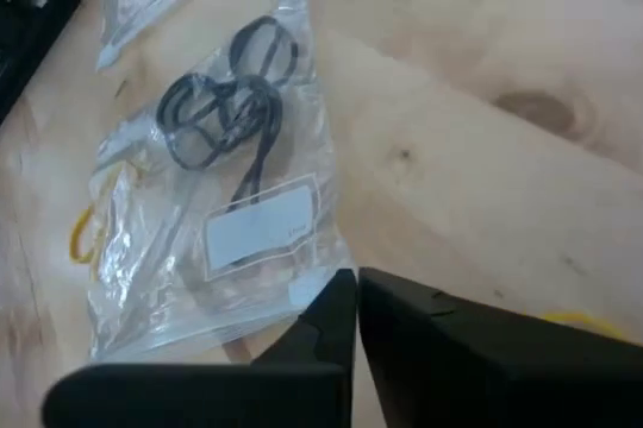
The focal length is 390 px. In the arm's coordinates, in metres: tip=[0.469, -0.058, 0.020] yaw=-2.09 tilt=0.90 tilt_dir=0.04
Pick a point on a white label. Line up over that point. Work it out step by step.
White label: at (264, 226)
Where the gripper would land: (385, 291)
Offset right in the picture ≈ -0.050 m
Offset up in the picture ≈ 0.031 m
Picture right, in the arm's axes = (cos(yaw), sin(yaw)) = (cos(-2.09), sin(-2.09)) = (-0.496, -0.868)
Picture up, in the arm's axes = (-sin(yaw), cos(yaw)) = (0.868, -0.496)
Move = offset right × picture right + offset up × picture up = -0.050 × (-0.496, -0.868) + 0.031 × (0.868, -0.496) = (0.052, 0.028) m
Goal = tip + move = (0.469, -0.058) + (0.052, 0.028) = (0.521, -0.030) m
Length of the move = √(0.052² + 0.028²) = 0.059 m
Lined up to begin with (within 0.02 m)? 0.059 ≥ 0.02, so no
